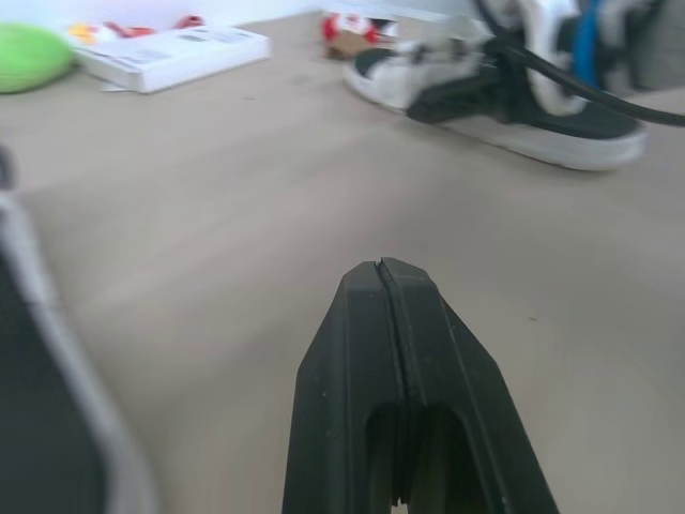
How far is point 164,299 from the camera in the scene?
0.187 meters

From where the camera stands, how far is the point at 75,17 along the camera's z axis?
1.428 feet

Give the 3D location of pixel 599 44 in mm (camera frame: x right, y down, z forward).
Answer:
(150, -123, 243)

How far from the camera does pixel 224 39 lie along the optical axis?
47.9cm

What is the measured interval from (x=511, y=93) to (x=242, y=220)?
0.201 metres

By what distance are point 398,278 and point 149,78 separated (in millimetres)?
411

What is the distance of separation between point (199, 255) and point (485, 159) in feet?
0.694

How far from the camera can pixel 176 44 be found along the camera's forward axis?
1.493 feet

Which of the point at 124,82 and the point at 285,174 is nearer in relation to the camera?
the point at 285,174

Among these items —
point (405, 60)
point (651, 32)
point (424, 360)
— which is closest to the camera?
point (424, 360)

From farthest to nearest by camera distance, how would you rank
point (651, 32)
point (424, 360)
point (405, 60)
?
point (405, 60)
point (651, 32)
point (424, 360)

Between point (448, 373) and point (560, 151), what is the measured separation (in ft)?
0.930

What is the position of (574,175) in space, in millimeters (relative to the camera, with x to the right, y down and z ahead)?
(163, -56, 295)

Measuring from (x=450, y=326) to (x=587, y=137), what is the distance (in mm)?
277

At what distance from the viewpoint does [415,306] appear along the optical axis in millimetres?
70

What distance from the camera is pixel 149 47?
17.36 inches

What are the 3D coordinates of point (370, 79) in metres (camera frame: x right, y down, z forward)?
(0.026, -0.166, 0.396)

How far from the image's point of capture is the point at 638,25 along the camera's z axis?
233 millimetres

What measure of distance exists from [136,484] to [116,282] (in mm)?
101

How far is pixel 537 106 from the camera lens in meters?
0.288

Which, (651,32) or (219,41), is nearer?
(651,32)

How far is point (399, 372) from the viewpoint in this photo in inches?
2.38

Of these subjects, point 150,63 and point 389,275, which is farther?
point 150,63
